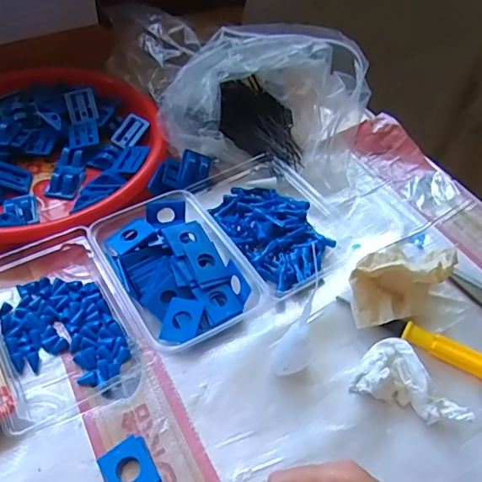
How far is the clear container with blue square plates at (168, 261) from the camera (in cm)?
45.3
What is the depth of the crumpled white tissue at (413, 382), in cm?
38.9
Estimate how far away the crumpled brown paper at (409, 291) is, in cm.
44.2
